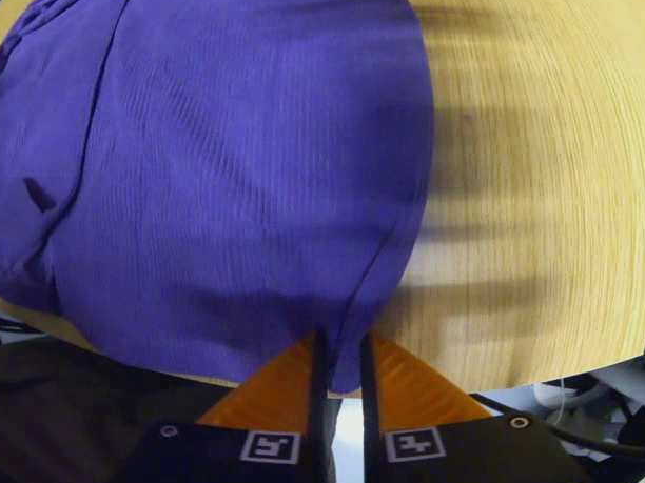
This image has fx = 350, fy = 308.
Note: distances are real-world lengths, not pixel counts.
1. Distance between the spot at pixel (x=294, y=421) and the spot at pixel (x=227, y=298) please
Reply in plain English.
Just about 67 millimetres.
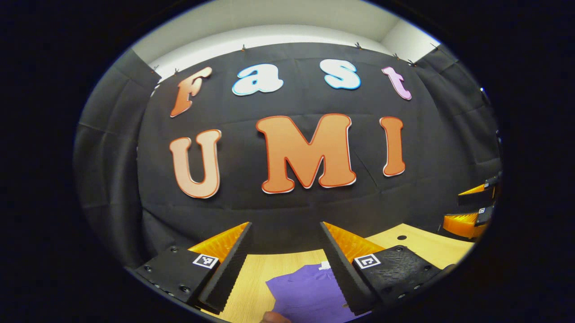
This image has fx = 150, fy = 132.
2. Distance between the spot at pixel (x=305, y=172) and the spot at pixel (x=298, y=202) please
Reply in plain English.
Just about 145 millimetres.
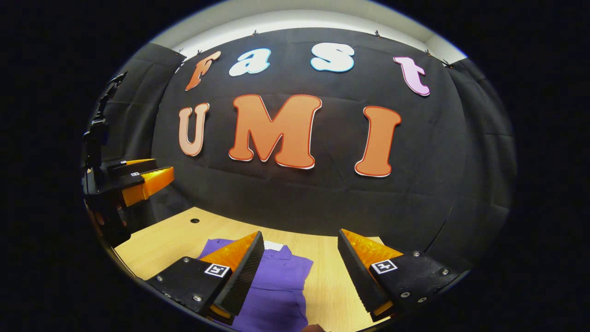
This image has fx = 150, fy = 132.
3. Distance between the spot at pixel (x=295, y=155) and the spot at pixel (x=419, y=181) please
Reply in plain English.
Just about 564 millimetres.
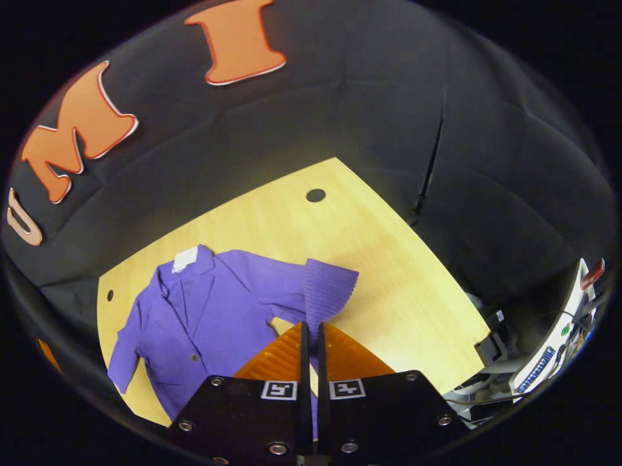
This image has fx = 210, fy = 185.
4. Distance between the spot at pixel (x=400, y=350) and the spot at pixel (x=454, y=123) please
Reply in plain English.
Just about 674 millimetres.
